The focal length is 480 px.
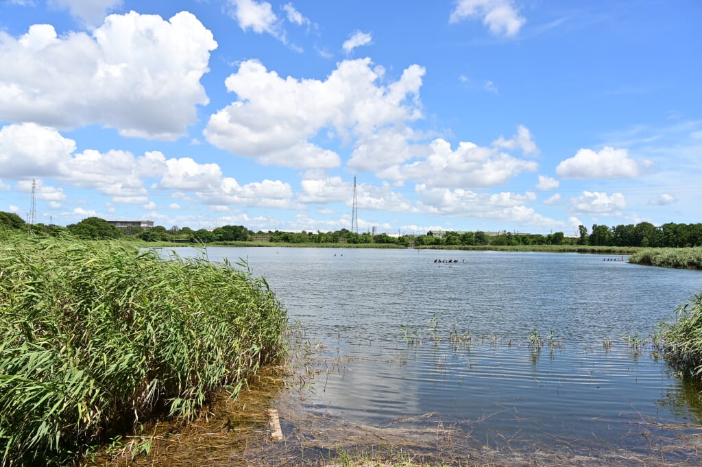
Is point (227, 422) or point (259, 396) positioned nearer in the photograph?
point (227, 422)

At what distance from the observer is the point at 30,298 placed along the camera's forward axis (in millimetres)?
7512

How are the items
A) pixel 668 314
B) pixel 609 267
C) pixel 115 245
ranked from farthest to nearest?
1. pixel 609 267
2. pixel 668 314
3. pixel 115 245

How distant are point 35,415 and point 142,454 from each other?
195 cm

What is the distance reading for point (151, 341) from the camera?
8.46 metres

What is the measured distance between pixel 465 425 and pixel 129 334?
6798 mm

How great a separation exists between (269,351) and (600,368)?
404 inches

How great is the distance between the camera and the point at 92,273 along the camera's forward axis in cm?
835

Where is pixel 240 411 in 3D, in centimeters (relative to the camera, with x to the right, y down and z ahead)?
(-232, 371, 995)

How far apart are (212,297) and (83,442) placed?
4023 mm

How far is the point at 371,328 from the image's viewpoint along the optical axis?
21453mm

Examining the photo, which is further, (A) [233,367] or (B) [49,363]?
(A) [233,367]

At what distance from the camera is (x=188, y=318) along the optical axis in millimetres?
9547

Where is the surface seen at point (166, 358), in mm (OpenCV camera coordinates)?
(-3277, 2221, 8469)

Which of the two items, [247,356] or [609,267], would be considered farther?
[609,267]

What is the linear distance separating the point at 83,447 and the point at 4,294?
280 centimetres

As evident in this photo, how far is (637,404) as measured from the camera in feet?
37.6

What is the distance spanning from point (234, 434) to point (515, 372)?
29.6 feet

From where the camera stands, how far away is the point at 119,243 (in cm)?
1052

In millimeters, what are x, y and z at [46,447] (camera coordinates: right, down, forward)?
(-4283, 3007, 6688)

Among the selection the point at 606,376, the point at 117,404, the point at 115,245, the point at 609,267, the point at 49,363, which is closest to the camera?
the point at 49,363

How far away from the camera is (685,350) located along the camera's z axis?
13.8 m

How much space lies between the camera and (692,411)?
35.7 feet
